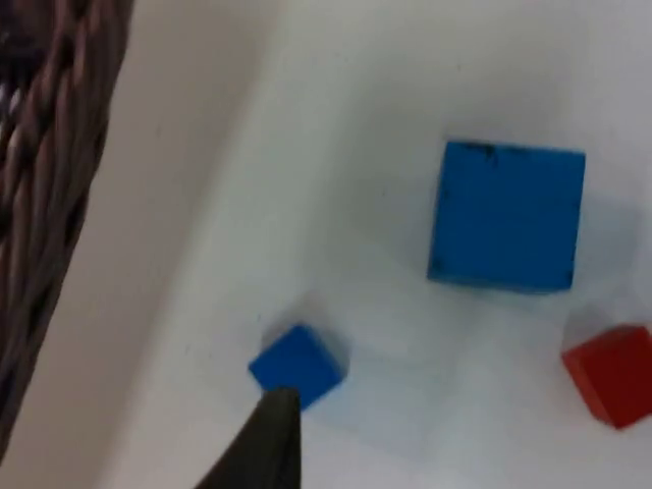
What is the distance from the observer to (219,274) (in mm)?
285

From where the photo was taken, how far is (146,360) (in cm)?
28.6

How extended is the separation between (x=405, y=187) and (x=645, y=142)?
0.334ft

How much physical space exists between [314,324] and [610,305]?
0.125 m

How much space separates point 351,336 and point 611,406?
0.344ft

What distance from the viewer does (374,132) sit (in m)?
0.282

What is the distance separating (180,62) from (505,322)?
19.2 cm

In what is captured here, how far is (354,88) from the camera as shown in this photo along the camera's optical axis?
0.285m

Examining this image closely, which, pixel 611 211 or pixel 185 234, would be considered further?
pixel 185 234

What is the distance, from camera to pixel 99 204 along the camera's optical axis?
0.973 feet

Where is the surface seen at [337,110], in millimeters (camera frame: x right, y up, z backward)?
(6, 69, -285)

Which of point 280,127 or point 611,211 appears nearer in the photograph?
point 611,211

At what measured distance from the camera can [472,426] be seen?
263 mm

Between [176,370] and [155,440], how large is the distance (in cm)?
3.2

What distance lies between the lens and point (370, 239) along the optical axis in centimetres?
27.7

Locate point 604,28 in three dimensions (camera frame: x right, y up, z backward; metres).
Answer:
(0.122, 0.102, -0.273)

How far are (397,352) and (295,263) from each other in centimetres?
6.0

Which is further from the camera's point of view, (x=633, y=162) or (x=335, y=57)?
(x=335, y=57)

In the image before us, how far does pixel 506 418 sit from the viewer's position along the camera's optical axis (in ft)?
0.859

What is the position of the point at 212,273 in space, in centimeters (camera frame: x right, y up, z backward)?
(-5.1, -0.5, -28.5)

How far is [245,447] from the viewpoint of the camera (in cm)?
9.2
